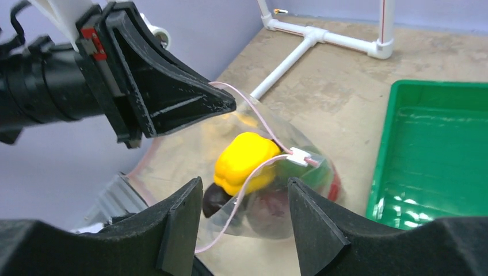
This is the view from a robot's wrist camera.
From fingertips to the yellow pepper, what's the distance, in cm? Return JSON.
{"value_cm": 16.2}

